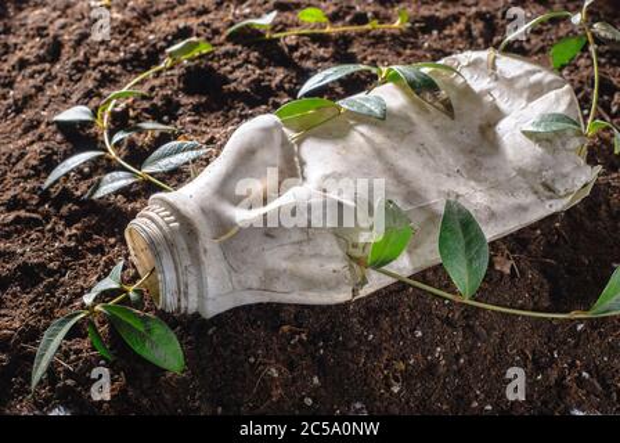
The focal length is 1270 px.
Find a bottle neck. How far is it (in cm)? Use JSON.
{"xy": [159, 256], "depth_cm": 47.3}
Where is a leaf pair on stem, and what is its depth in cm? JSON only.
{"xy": [364, 101], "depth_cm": 51.4}
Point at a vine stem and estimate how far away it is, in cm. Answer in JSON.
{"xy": [486, 305], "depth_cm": 50.7}
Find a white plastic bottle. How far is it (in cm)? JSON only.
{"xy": [354, 155], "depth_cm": 49.9}
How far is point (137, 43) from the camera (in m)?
0.622
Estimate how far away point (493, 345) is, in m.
0.518
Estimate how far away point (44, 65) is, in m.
0.617
